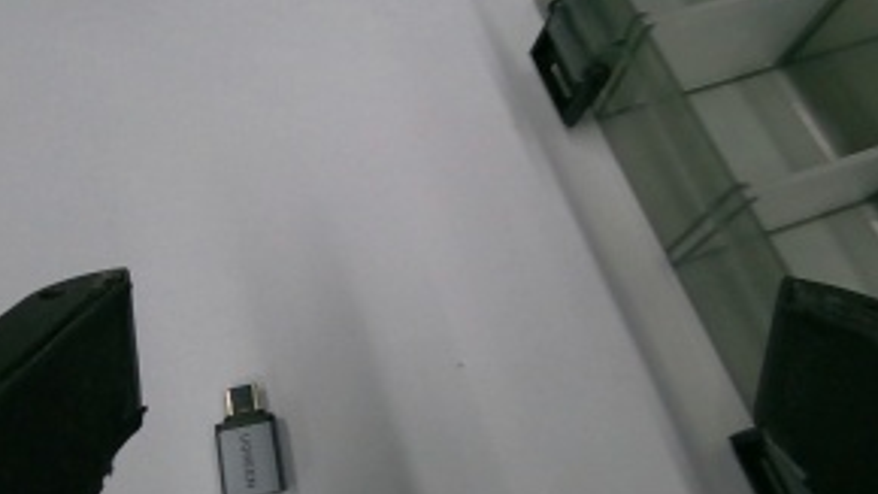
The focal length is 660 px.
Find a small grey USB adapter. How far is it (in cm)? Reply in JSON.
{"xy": [249, 459], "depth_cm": 15.3}
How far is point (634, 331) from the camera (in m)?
0.173
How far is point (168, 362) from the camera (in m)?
0.169
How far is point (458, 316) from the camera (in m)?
0.174
